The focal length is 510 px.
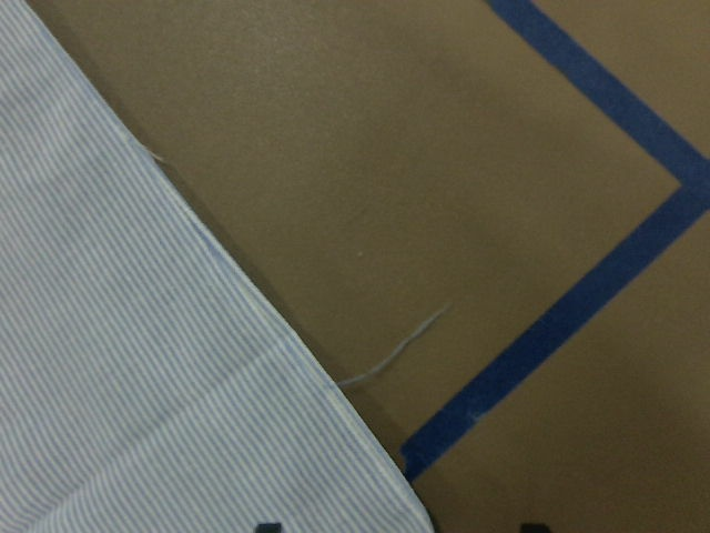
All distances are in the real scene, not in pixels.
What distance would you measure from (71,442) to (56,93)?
0.122 metres

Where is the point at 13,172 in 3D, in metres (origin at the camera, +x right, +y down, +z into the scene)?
(-0.123, -0.033, 0.183)

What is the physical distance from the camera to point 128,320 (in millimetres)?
172

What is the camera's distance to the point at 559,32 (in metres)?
0.159

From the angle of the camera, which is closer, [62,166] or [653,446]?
[653,446]

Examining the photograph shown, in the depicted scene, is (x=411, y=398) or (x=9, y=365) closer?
(x=411, y=398)

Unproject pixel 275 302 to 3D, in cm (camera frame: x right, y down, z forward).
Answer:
(-2.6, 1.2, 16.6)

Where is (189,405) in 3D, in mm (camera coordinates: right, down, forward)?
(-54, 46, 166)

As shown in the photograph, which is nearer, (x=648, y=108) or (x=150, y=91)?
(x=648, y=108)

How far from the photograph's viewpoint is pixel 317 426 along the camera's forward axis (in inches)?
6.22

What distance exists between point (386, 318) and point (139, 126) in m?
0.109

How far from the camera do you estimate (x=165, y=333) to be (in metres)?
0.170

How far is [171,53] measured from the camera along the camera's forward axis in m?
0.179

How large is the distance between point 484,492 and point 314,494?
5.1 cm

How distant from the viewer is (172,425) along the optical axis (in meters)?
0.166

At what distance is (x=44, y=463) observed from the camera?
0.565 feet

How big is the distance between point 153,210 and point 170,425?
0.071m

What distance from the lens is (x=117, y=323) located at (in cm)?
17.3

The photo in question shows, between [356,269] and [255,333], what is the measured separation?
3.9cm

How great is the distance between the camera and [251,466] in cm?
16.1

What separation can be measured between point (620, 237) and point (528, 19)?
0.242 feet
